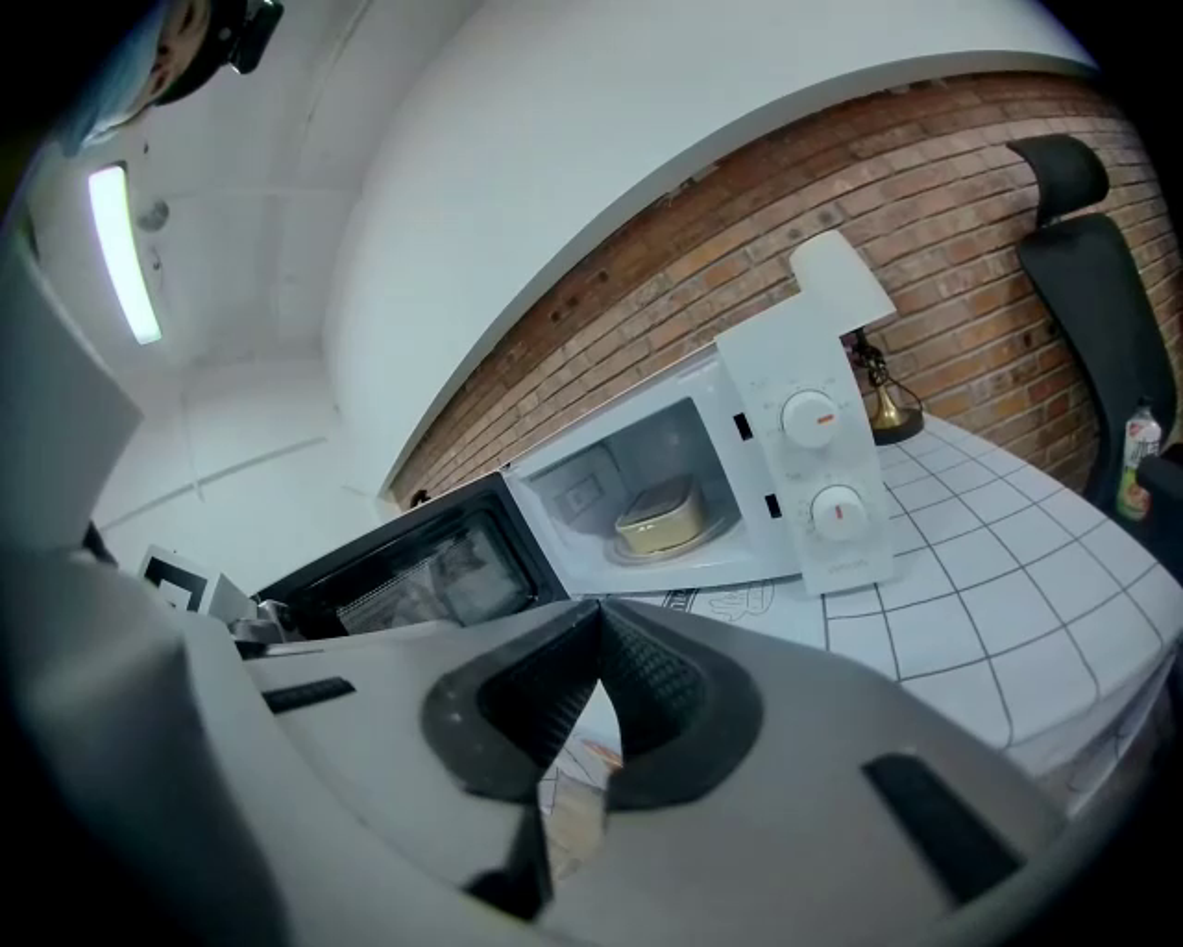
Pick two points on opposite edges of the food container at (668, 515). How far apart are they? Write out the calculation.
Physical size ≈ 11.6 cm
Edges: (621, 536), (700, 501)
Size in the image = sqrt((700 - 621)^2 + (536 - 501)^2) = 86 px
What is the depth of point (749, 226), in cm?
46.0
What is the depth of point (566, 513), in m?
0.50
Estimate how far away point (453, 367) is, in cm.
90.7
